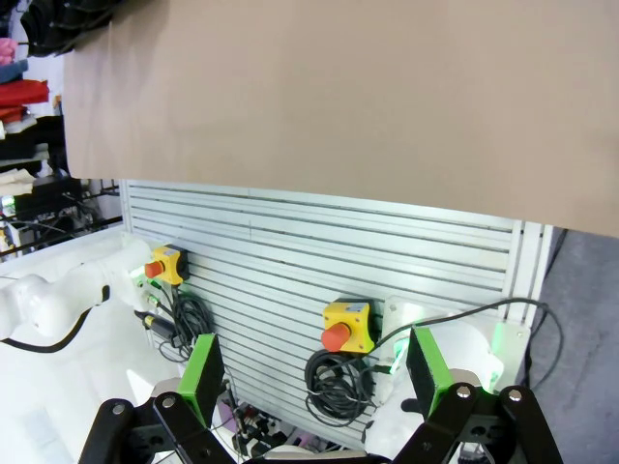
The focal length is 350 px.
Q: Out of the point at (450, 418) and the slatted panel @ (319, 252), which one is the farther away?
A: the slatted panel @ (319, 252)
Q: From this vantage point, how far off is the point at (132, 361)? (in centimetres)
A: 117.0 centimetres
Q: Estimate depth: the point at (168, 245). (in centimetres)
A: 86.5 centimetres
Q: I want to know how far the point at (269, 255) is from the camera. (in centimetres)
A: 69.3 centimetres
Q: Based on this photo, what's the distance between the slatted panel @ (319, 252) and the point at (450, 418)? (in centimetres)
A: 53.8 centimetres
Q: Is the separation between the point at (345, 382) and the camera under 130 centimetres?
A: yes
